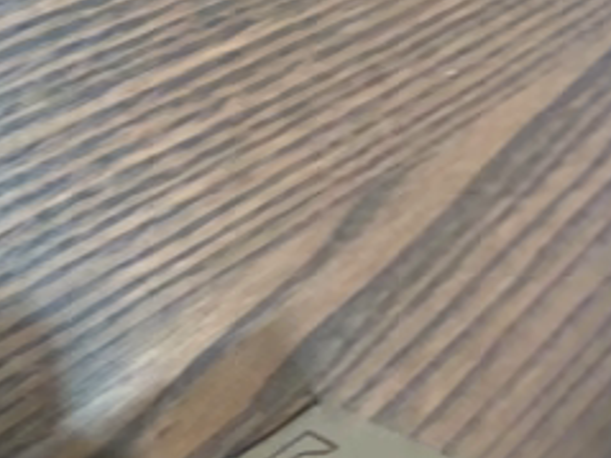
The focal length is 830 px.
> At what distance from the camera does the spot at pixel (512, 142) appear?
The range from the camera to the spot at pixel (512, 142) is 16.0 cm.
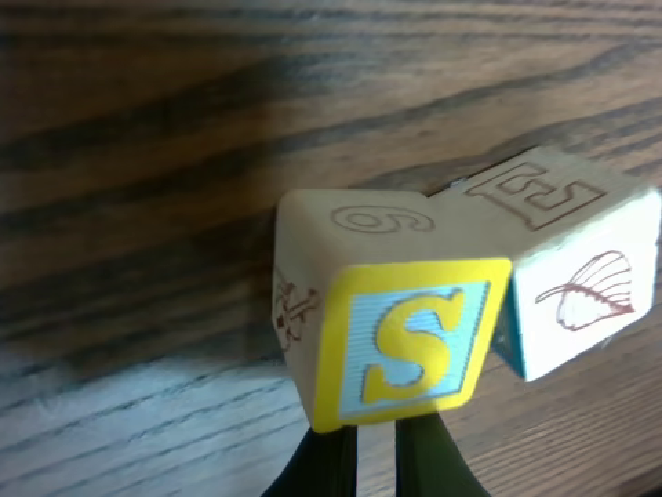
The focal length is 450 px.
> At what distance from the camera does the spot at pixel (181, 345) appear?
The range from the camera to the spot at pixel (181, 345) is 9.0 cm.
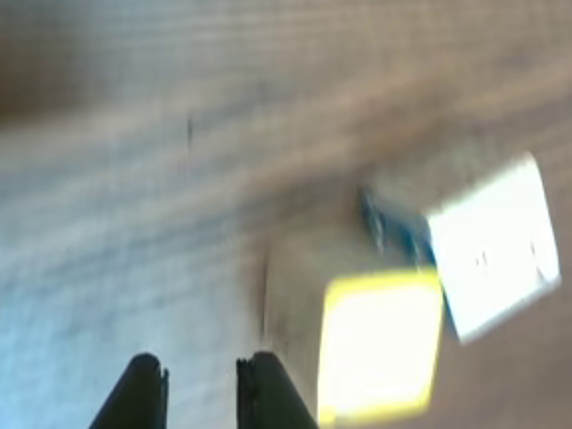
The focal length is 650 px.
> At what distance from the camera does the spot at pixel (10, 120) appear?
The range from the camera to the spot at pixel (10, 120) is 13.0 cm.
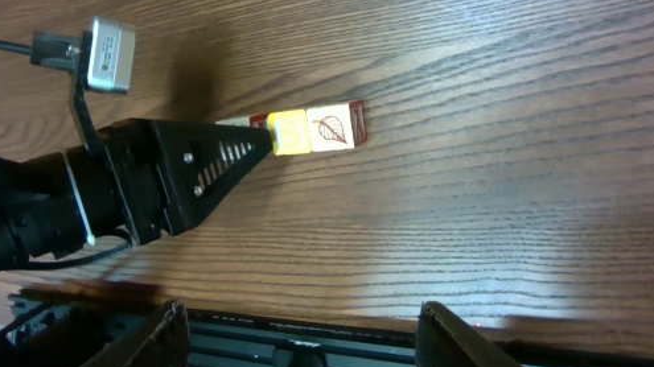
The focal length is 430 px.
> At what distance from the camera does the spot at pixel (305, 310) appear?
The range from the camera to the spot at pixel (305, 310) is 36.5 cm.
